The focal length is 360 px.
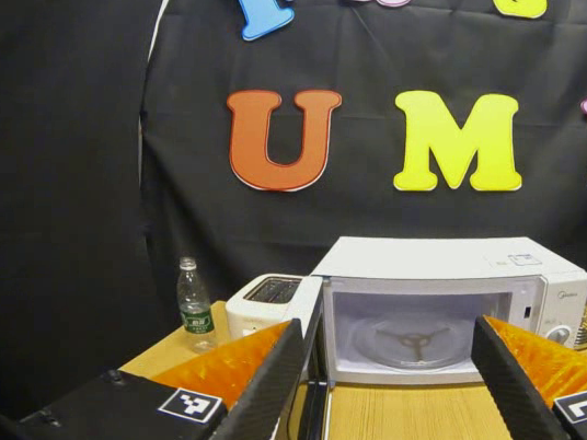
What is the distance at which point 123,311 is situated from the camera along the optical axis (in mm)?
863

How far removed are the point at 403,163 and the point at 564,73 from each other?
0.556 meters

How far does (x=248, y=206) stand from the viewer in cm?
89.6

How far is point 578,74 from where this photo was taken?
25.31 inches

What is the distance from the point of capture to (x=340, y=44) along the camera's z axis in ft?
2.676

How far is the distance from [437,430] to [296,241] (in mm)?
600

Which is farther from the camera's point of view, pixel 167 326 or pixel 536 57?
pixel 167 326

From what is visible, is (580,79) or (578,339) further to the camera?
(580,79)

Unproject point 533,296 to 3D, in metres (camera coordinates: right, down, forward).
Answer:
(0.311, 0.132, 0.383)

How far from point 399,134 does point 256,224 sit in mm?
445

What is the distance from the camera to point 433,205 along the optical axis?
80.9 centimetres

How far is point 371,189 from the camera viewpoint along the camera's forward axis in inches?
33.03

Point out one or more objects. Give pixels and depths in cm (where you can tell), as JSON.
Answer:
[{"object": "white toaster", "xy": [272, 304], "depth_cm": 54.6}, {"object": "water bottle", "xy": [196, 304]}, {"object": "turntable hub", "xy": [415, 342], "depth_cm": 58.0}]

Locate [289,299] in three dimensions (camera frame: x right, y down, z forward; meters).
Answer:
(-0.012, 0.148, 0.568)

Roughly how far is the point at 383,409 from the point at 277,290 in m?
0.287

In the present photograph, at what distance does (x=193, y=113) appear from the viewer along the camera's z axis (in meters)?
0.883

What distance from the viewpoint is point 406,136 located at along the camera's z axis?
0.809 metres

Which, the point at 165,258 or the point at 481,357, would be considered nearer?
the point at 481,357
